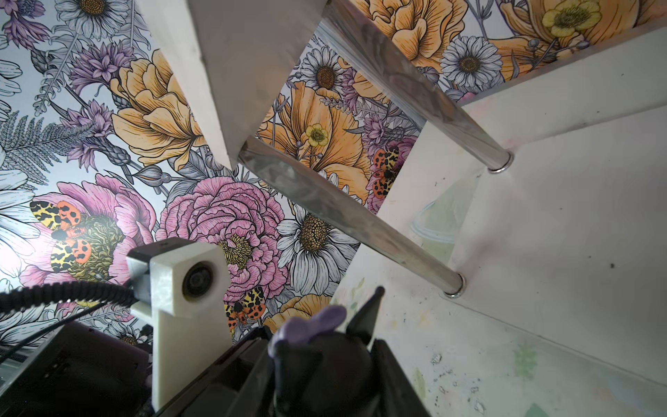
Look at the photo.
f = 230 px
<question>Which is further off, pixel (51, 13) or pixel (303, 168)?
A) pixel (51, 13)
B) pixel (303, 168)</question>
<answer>A</answer>
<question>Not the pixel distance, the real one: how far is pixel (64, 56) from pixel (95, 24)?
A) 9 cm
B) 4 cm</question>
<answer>A</answer>
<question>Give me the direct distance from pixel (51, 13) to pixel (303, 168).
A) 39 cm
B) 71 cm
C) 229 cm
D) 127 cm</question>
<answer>B</answer>
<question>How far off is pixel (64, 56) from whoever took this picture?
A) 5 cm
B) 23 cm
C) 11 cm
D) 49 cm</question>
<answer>D</answer>
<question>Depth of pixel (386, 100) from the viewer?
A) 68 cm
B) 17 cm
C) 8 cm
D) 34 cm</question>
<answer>A</answer>
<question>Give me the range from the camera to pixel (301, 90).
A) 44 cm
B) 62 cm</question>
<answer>B</answer>
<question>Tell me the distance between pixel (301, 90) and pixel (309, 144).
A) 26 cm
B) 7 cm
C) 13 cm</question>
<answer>C</answer>
